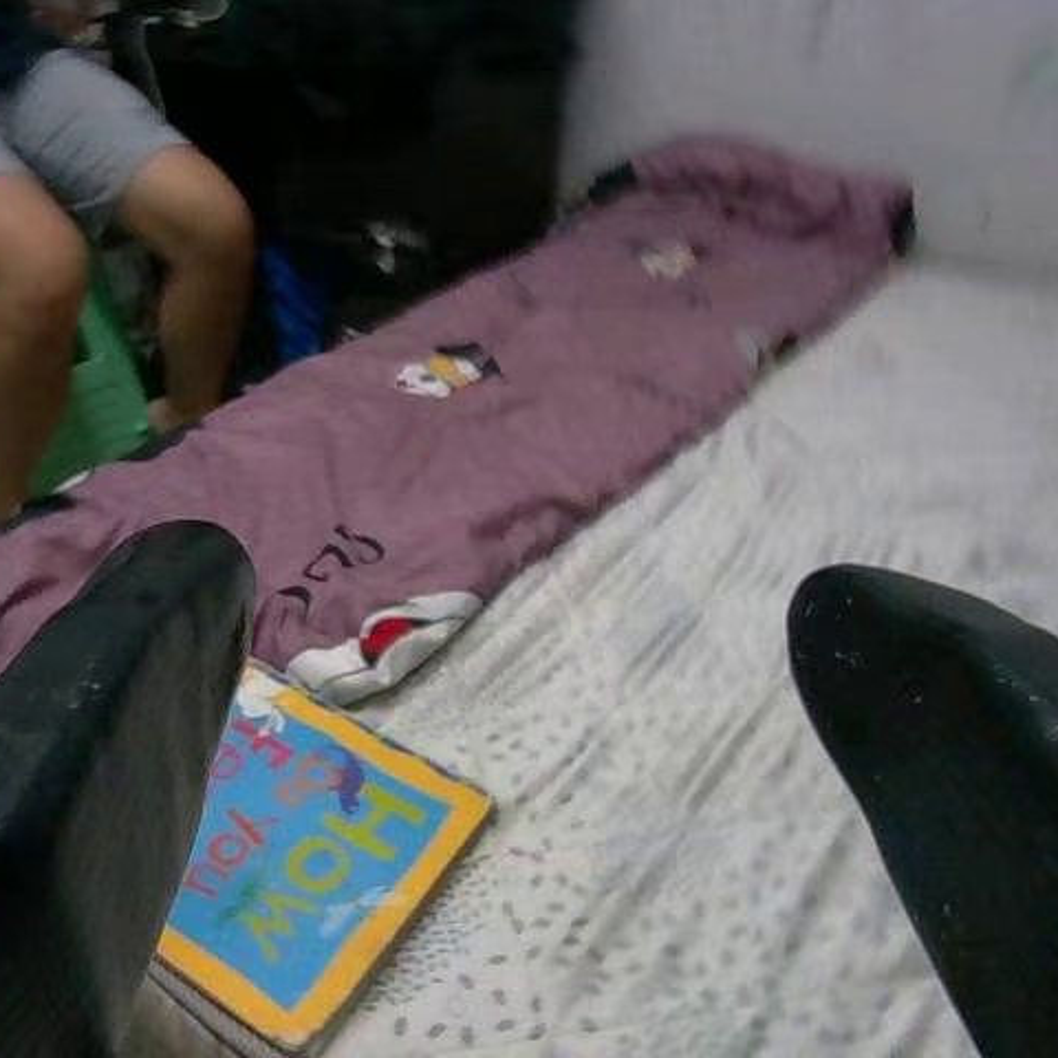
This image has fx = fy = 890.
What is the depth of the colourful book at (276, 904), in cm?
47.9
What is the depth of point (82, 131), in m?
1.094
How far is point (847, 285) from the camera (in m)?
1.159
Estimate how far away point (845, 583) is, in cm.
9.4
